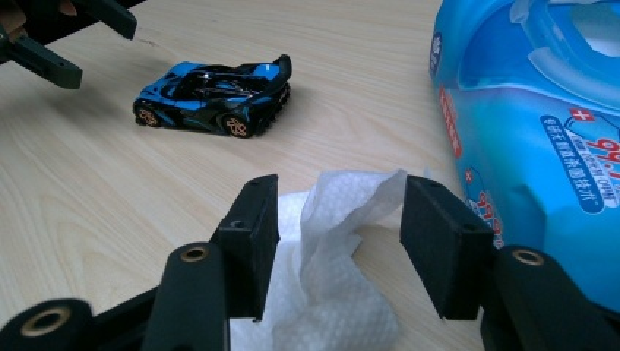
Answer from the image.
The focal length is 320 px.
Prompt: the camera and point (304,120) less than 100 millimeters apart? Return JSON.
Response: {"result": false}

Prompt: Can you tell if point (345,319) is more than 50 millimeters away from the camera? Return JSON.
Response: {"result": true}

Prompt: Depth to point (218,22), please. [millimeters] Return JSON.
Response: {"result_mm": 422}

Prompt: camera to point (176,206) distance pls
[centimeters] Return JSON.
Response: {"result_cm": 20.6}

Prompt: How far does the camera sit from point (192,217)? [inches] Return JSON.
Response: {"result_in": 7.8}

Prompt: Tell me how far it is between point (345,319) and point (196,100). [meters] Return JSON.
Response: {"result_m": 0.195}

